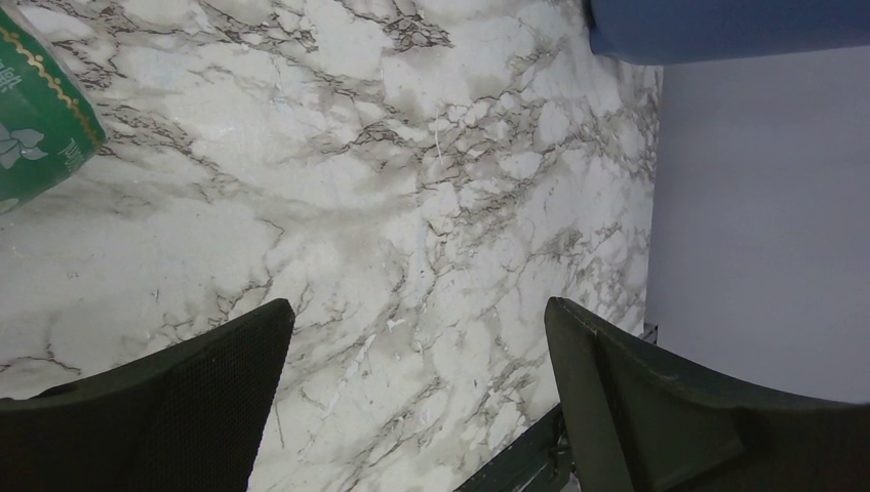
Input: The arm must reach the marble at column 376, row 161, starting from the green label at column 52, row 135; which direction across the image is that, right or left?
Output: right
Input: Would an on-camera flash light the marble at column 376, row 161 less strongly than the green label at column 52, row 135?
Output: yes
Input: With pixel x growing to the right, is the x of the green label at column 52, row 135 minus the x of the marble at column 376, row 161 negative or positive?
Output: negative
